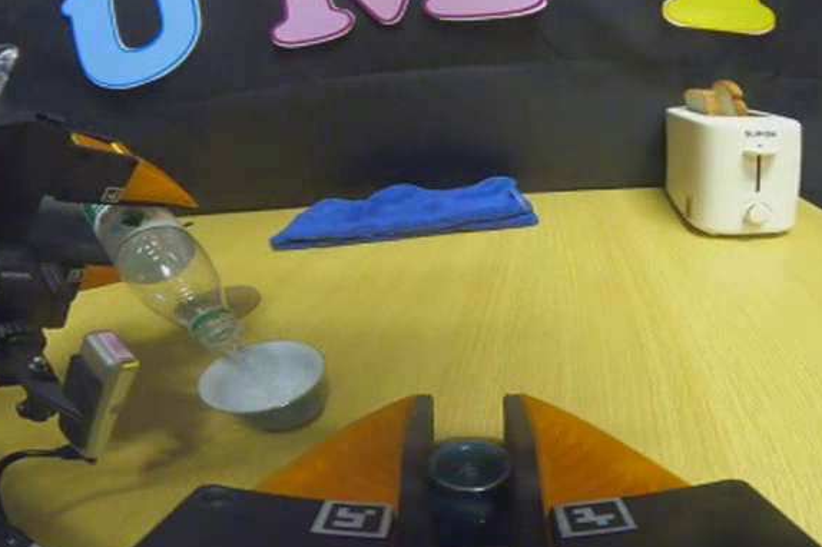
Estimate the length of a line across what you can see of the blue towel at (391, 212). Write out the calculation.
Actual span: about 33.3 cm
Edges: (289, 223), (524, 199)
Span in the image = sqrt((524 - 289)^2 + (223 - 199)^2) = 236 px
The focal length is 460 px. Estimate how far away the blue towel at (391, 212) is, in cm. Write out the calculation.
Distance = focal length * actual span / span in the image = 460 * 33.3 / 236 = 64.9 cm
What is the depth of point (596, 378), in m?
0.281
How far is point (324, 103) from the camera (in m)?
0.610
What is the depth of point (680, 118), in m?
0.486
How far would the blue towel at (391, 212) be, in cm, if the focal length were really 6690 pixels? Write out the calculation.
Distance = focal length * actual span / span in the image = 6690 * 33.3 / 236 = 944.0 cm
